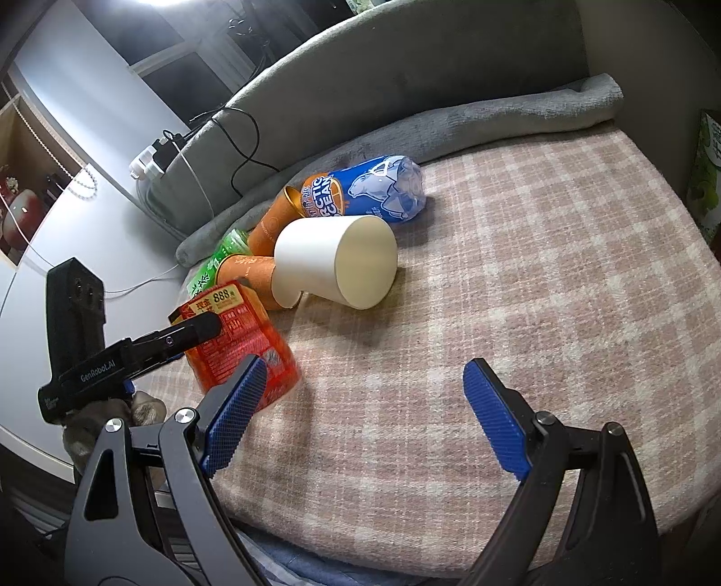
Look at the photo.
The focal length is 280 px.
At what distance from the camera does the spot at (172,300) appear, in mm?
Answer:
Roughly 557 mm.
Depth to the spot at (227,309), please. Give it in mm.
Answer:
It's roughly 177 mm from the lens.
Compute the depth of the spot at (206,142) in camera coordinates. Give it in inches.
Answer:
13.9 in or so.
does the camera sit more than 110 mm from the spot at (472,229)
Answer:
Yes
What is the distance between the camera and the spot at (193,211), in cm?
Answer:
It's about 49.3 cm away.
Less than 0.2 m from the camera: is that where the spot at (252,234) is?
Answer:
No
